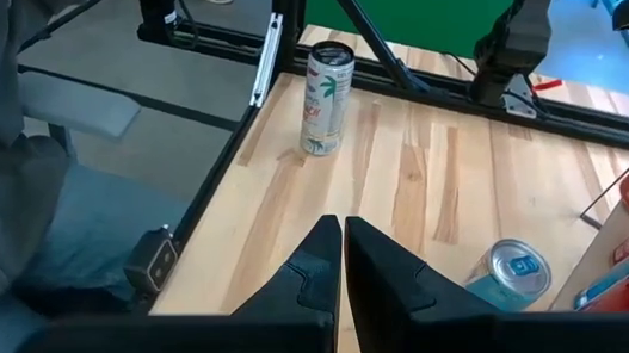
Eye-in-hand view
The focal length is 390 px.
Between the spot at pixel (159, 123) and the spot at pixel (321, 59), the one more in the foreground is the spot at pixel (321, 59).
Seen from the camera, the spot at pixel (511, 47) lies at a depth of 55.6cm.
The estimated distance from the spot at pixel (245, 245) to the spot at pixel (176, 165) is 129.7cm.
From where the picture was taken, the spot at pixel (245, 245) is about 46.0cm away.
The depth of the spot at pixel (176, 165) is 164.8cm.
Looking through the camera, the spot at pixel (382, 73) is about 70.2cm away.
